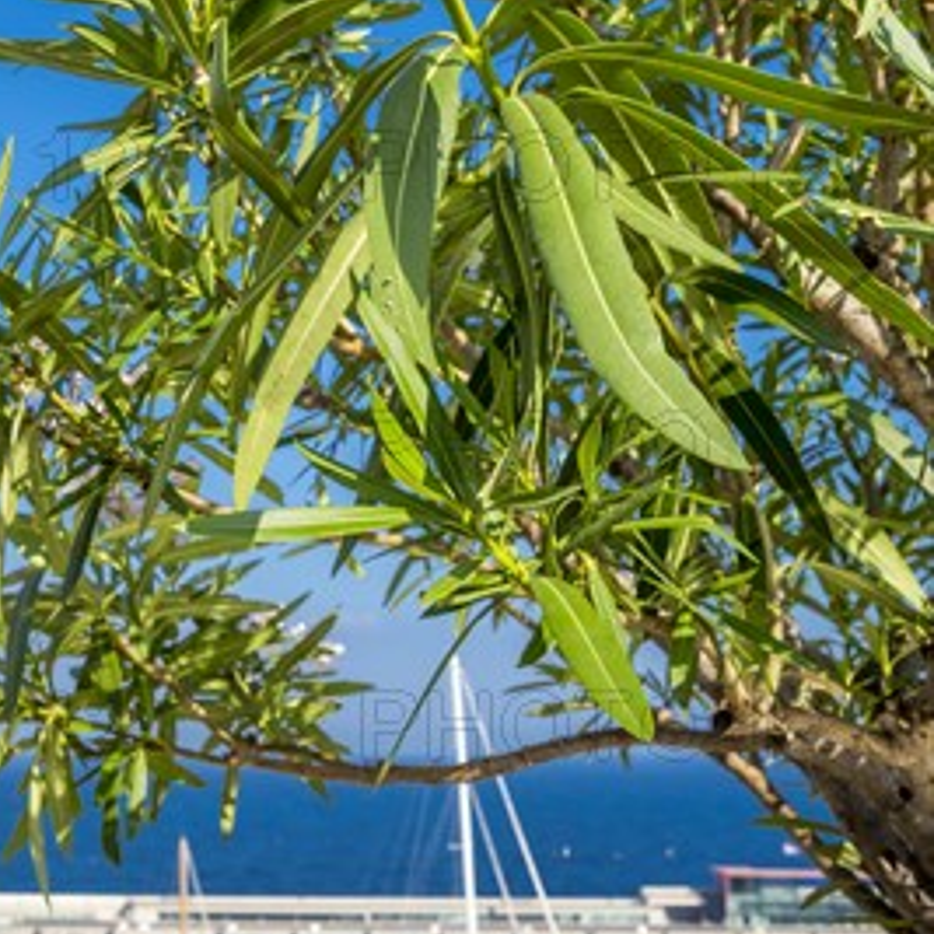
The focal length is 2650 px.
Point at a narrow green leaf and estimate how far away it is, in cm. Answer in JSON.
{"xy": [606, 281], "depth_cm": 92.4}
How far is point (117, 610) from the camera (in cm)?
103.5
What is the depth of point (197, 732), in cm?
104.3
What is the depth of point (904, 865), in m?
1.014
